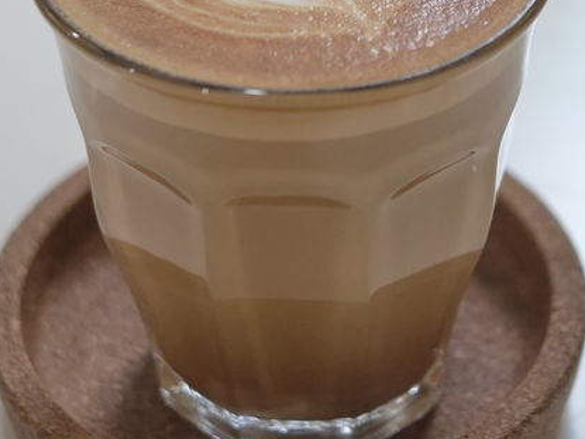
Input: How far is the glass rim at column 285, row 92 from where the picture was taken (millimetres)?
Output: ~405 mm
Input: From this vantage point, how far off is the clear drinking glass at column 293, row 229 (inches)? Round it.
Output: ~17 in
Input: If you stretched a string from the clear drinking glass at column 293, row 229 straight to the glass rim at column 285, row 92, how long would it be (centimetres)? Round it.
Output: ~4 cm
